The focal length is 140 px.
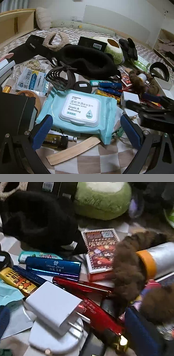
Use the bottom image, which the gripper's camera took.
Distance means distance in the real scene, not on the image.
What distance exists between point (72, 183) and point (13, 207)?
13.5 centimetres

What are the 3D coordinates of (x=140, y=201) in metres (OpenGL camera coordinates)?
(0.112, 0.135, -0.248)

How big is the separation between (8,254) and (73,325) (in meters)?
0.15

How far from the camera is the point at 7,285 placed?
145 mm

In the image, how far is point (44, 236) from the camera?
0.20m

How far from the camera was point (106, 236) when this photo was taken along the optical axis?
21.6cm

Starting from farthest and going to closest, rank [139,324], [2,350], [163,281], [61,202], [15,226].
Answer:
[15,226] → [61,202] → [163,281] → [2,350] → [139,324]

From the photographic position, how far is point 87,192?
21.9 cm

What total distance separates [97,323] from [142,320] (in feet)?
0.17

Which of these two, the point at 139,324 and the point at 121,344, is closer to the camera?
the point at 139,324

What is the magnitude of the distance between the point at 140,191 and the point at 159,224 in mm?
88

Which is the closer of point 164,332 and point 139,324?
point 139,324

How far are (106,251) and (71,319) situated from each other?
10.9cm

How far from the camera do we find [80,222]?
0.27m

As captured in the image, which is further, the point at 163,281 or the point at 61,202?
the point at 61,202

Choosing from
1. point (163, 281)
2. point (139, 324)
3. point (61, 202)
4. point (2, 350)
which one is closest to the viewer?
point (139, 324)

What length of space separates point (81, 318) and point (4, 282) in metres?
0.11

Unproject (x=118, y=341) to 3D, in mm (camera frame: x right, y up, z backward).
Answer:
(33, -71, -123)

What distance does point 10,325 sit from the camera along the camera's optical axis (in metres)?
0.13

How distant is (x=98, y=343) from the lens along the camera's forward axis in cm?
12.5

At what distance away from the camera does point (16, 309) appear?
0.463ft

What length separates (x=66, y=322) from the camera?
0.383ft

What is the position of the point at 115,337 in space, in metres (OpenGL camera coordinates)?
(0.029, -0.064, -0.121)
